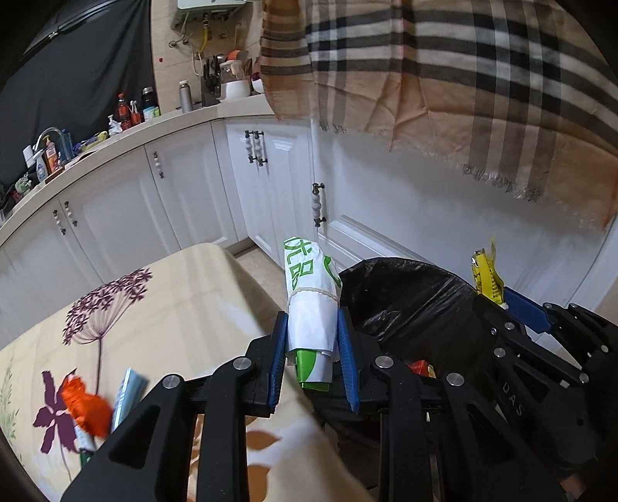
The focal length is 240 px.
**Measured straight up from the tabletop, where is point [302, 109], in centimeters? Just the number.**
11.7

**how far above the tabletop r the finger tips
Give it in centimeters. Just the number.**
4.8

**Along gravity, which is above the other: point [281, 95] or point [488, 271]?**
point [281, 95]

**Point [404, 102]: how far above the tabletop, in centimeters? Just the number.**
14.4

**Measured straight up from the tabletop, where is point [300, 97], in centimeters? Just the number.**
14.3

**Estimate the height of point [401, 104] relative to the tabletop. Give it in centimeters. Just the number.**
14.1

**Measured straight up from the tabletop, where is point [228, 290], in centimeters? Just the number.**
0.0

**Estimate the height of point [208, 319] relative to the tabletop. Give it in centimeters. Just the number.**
0.0

